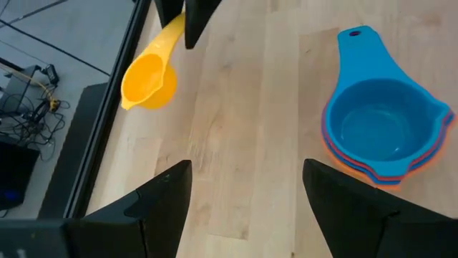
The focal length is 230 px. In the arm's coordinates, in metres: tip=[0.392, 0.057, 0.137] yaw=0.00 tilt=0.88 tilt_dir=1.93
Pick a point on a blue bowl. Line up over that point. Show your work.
Blue bowl: pixel (385, 117)
Spot straight below the gripper: (298, 209)
Gap right in the image ~ 0.087 m
Gap up in the image ~ 0.066 m
Image right, in the arm's axes = (cos(yaw), sin(yaw)) = (cos(0.00), sin(0.00)) = (1.000, 0.000)
Image up, in the arm's axes = (-sin(yaw), cos(yaw)) = (0.000, 1.000)
Move = gap right * image right + gap up * image up = 0.087 * (1.000, 0.000) + 0.066 * (0.000, 1.000) = (0.087, 0.066) m
Target = tip + move = (0.392, 0.057) + (0.087, 0.066) = (0.479, 0.123) m
Length of the move = sqrt(0.087**2 + 0.066**2) = 0.109 m
Lined up before the move (within 0.02 m)? 0.109 >= 0.02, so no
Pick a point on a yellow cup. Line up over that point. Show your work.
Yellow cup: pixel (150, 82)
Spot straight below the gripper: (298, 209)
Gap right in the image ~ -0.140 m
Gap up in the image ~ 0.141 m
Image right, in the arm's axes = (cos(yaw), sin(yaw)) = (cos(0.00), sin(0.00)) = (1.000, 0.000)
Image up, in the arm's axes = (-sin(yaw), cos(yaw)) = (0.000, 1.000)
Move = gap right * image right + gap up * image up = -0.140 * (1.000, 0.000) + 0.141 * (0.000, 1.000) = (-0.140, 0.141) m
Target = tip + move = (0.392, 0.057) + (-0.140, 0.141) = (0.252, 0.198) m
Length of the move = sqrt((-0.140)**2 + 0.141**2) = 0.199 m
Lined up before the move (within 0.02 m)? 0.199 >= 0.02, so no
